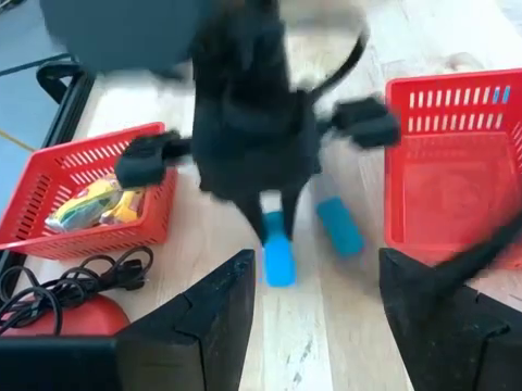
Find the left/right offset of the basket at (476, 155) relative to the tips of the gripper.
0.154 meters right or so.
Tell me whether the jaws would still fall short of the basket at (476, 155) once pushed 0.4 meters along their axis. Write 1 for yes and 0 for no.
0
